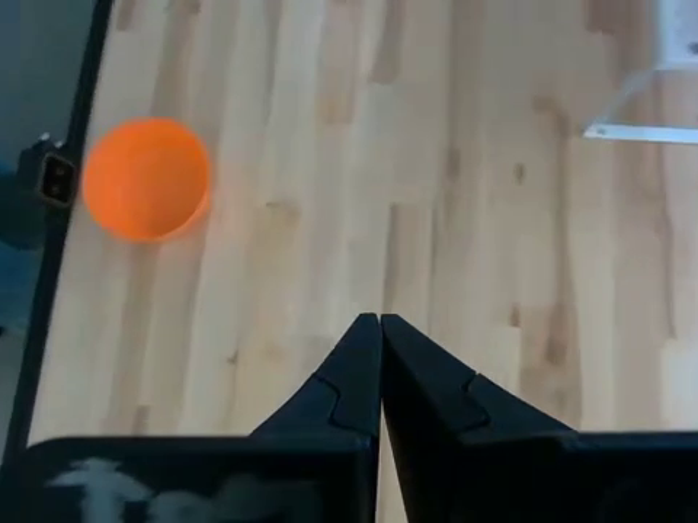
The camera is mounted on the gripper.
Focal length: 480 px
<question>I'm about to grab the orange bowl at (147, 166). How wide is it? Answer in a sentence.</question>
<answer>It's about 11 cm across.</answer>
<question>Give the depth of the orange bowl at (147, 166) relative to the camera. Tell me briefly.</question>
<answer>Maybe 47 cm.</answer>
